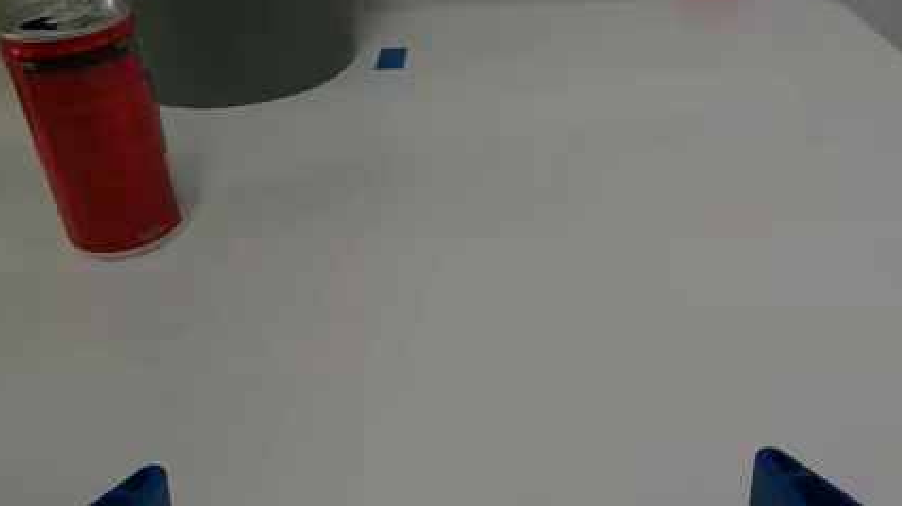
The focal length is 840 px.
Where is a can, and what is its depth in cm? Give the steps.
Pixel: (94, 122)
Edges: (33, 143), (157, 107)
Span in pixels = sqrt((157 - 33)**2 + (143 - 107)**2) = 129 px
Real span ~ 5.1 cm
Depth = focal length * real span / span in pixels = 840 * 5.1 / 129 = 33.2 cm
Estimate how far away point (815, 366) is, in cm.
29.8
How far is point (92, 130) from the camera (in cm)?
33.3
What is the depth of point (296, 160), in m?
0.444
